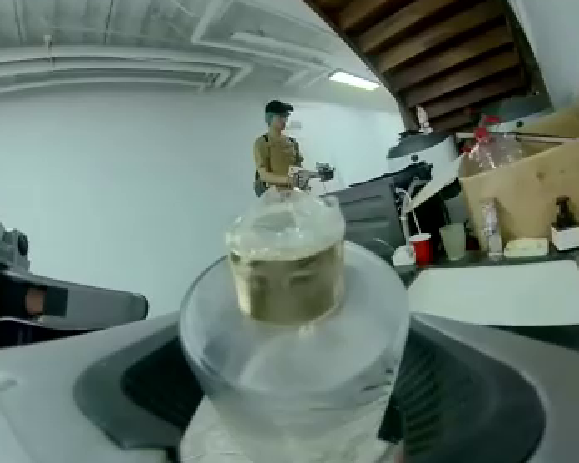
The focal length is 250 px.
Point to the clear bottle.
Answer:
(287, 278)

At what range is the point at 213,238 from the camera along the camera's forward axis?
237.9cm

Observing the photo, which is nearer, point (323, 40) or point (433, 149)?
point (433, 149)

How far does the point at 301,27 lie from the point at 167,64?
4.671ft

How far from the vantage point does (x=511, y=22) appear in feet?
3.603

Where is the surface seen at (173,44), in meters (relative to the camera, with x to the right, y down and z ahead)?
(-1.126, -1.718, 1.855)

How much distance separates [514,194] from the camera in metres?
0.569

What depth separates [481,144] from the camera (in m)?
0.879

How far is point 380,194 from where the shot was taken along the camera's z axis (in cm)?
106.3

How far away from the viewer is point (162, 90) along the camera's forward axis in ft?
6.819

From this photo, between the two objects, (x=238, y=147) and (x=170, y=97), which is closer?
(x=170, y=97)

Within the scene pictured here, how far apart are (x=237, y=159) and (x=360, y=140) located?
2461 mm

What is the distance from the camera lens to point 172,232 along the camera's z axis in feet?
7.014

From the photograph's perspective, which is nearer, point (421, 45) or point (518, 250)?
point (518, 250)

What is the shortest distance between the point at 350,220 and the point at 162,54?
6.295 ft

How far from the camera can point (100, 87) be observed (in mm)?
1733

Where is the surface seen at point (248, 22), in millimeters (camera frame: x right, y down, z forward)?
(-404, -1914, 1834)

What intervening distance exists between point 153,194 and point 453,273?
221.0cm
